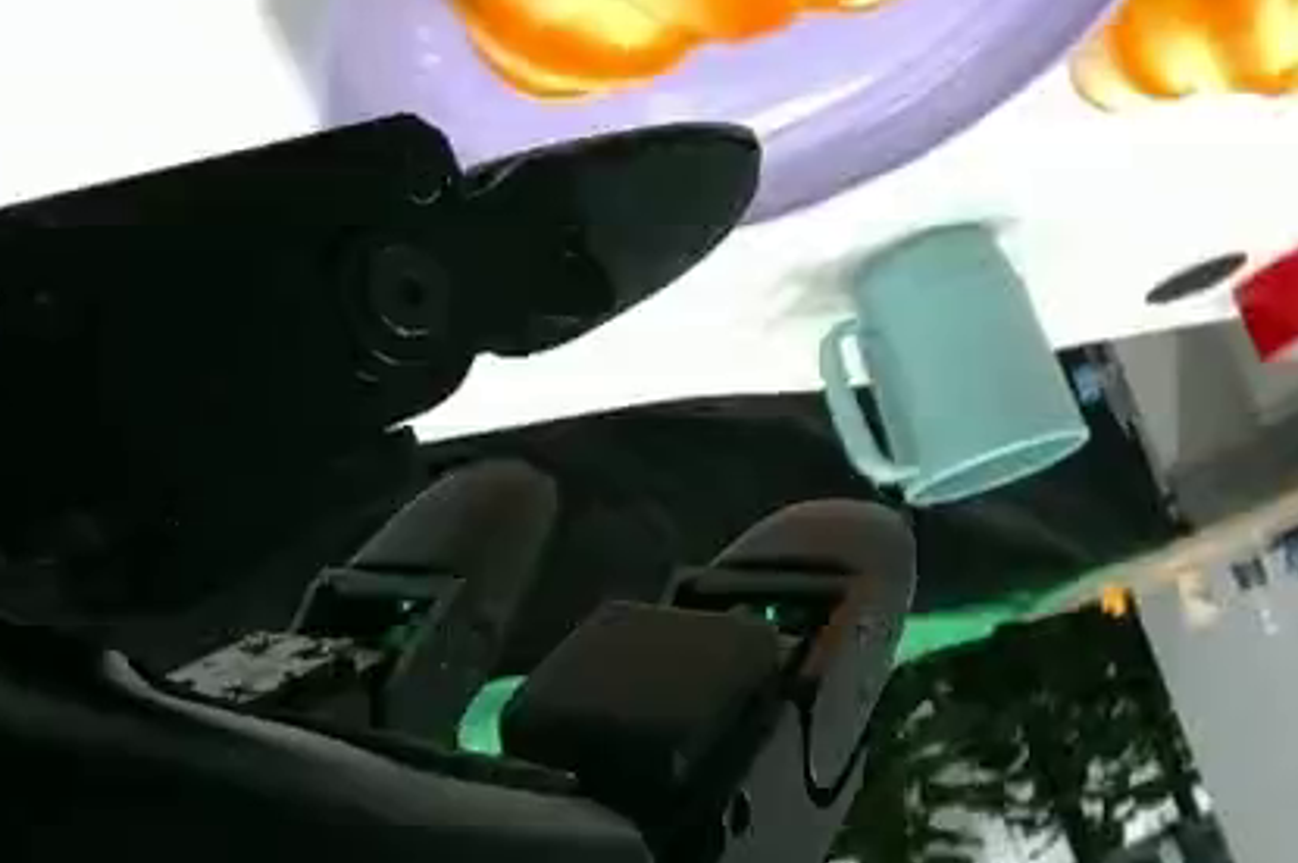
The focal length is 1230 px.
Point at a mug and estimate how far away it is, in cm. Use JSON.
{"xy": [980, 414], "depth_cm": 46.2}
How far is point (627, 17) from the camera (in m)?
0.21
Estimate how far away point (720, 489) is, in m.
0.94
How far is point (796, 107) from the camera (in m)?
0.34
